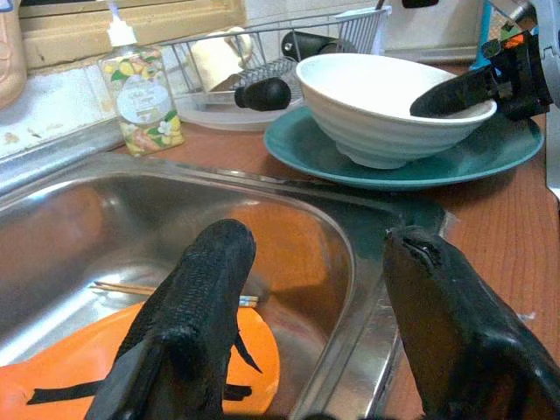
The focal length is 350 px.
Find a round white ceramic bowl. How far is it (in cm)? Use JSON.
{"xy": [360, 95], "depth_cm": 36.0}
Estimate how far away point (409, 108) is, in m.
0.349
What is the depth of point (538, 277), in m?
0.203
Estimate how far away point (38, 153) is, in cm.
44.1
